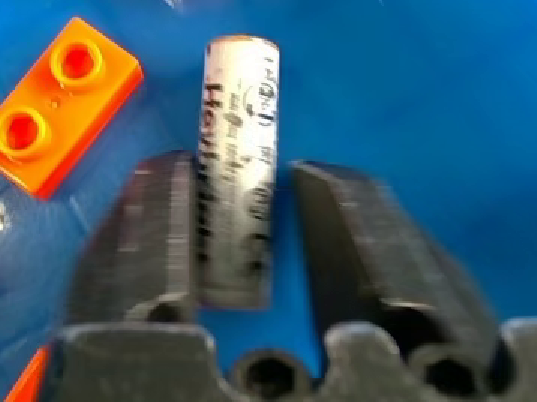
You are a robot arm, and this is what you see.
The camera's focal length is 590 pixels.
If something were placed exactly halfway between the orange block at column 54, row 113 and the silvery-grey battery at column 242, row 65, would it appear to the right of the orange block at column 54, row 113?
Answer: yes
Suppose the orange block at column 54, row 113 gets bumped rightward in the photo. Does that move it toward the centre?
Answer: yes
